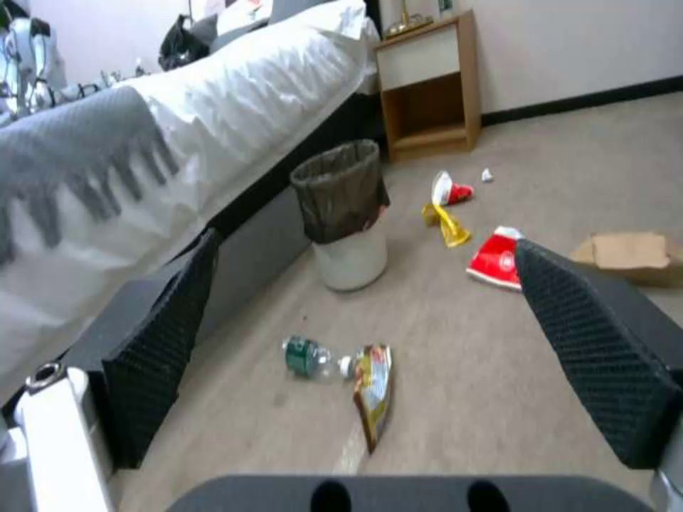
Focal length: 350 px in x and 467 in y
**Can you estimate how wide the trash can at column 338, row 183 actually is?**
Best guess: 22.8 cm.

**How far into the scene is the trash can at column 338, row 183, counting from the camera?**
It's 84.5 cm away.

